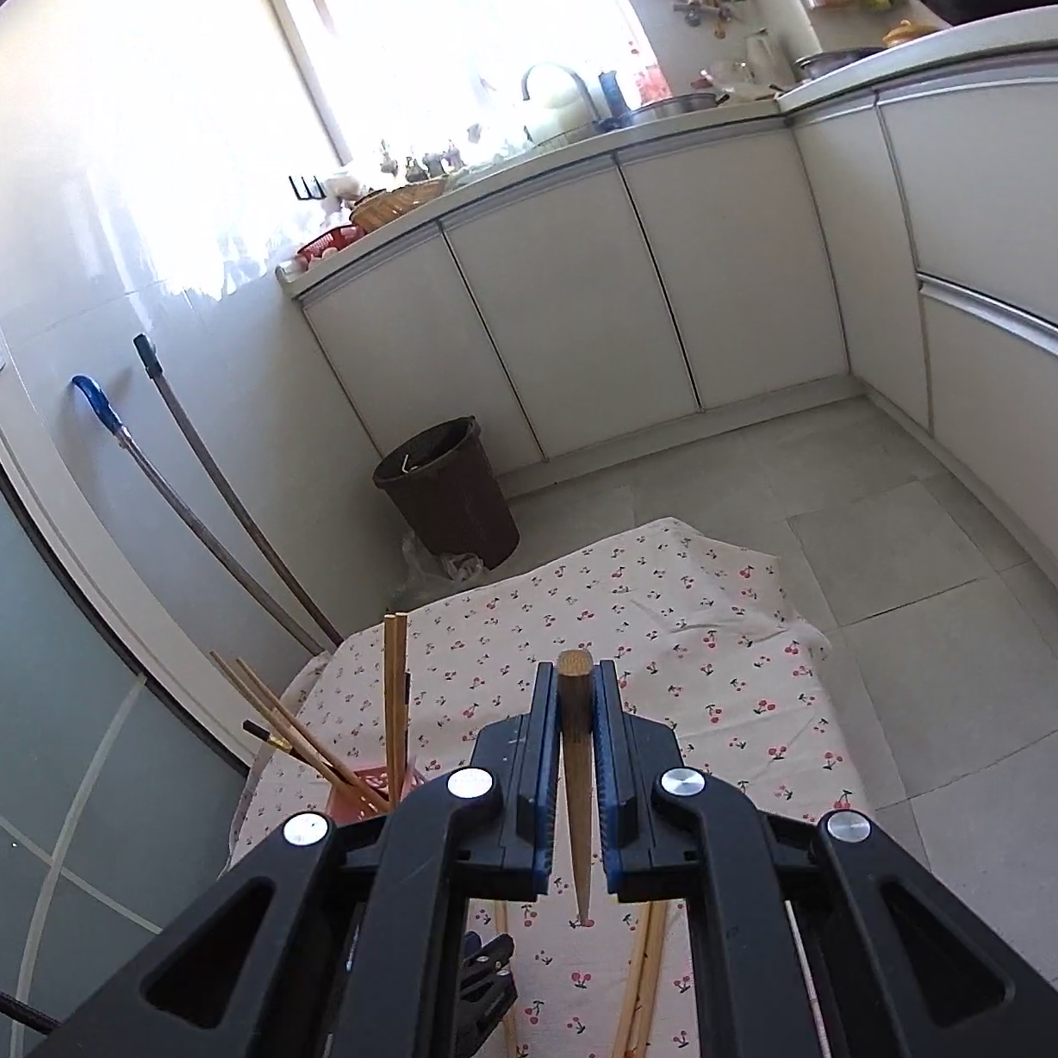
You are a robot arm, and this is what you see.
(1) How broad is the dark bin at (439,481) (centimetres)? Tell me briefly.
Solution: roughly 21.4 cm
